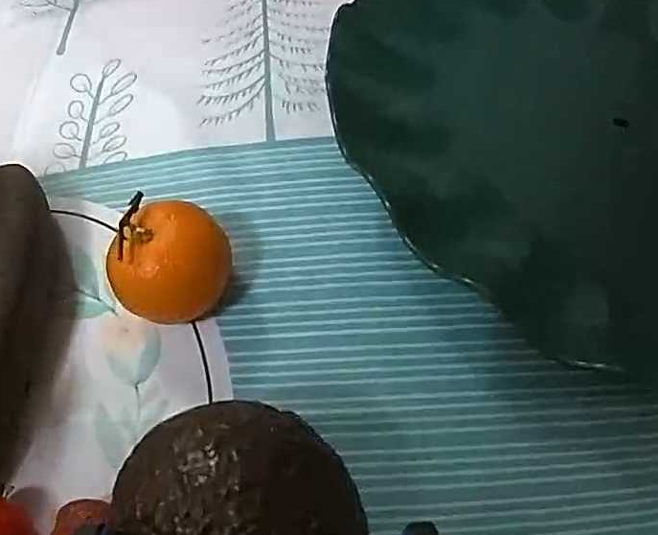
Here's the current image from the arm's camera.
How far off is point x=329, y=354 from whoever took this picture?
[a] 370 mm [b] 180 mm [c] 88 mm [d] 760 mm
b
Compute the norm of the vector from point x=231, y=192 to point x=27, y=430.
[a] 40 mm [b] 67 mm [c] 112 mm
c
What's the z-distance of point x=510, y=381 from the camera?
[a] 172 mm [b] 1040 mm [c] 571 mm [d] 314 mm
a
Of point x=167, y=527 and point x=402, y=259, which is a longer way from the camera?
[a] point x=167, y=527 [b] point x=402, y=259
b
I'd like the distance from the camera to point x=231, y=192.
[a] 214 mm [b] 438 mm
a
